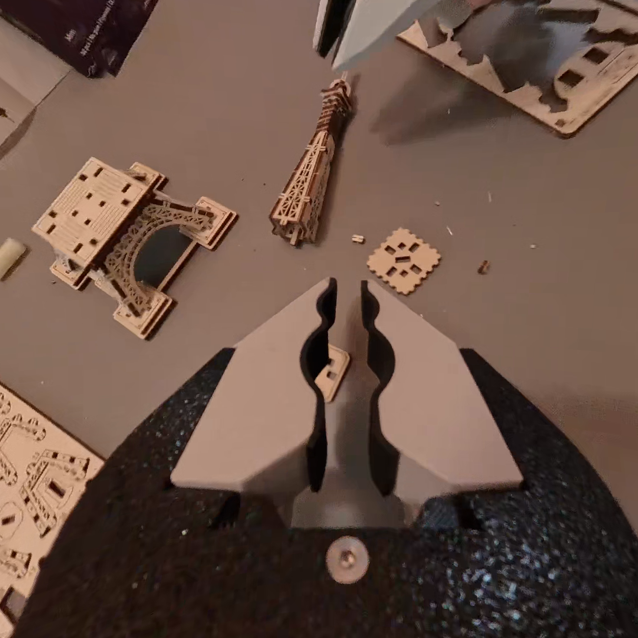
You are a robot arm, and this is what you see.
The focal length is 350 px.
Could you estimate how far the point at (x=534, y=32) is from the camera?
Answer: ~18.6 cm
Distance to the point at (x=266, y=49) exceeds distance to the point at (x=543, y=286) by how much?
Answer: ~9.0 cm
Not the pixel distance, the real one: how far is the point at (x=291, y=291) from the point at (x=543, y=286)?
Answer: ~11.9 cm
